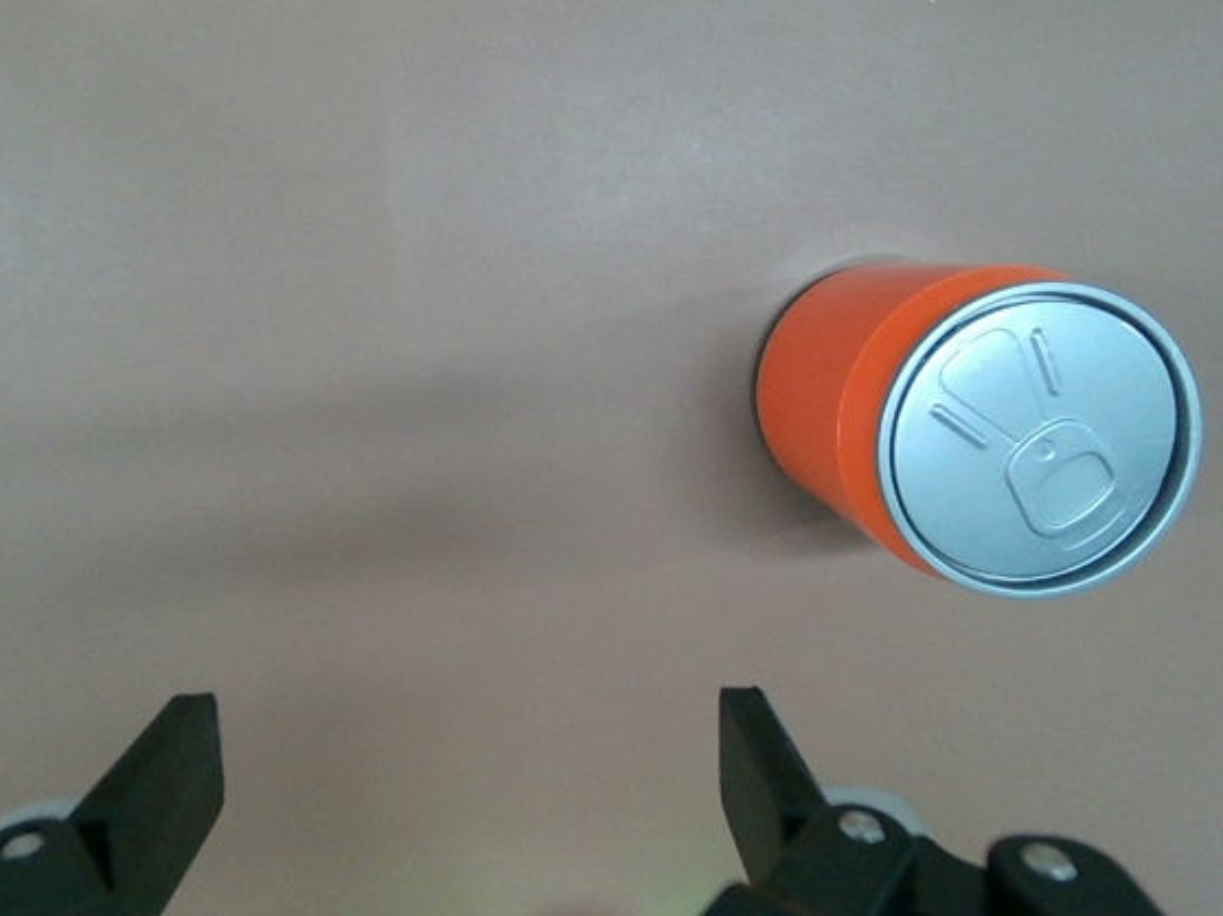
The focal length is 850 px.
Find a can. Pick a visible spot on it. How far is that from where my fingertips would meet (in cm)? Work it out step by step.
Where the fingertips would meet: pixel (471, 702), depth ≈ 16.4 cm
Can: pixel (996, 417), depth ≈ 43.2 cm
Forward = object depth - fingertip depth = 43.2 - 16.4 = 26.8 cm
Right of the fingertips ≈ 25.1 cm
Down from the fingertips ≈ -4.8 cm
Distance = √(forward² + right² + down²) = √(26.8² + 25.1² + (-4.8)²) = 37.0 cm
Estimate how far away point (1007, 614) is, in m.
0.661
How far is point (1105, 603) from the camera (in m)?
0.659
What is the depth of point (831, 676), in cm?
66.9
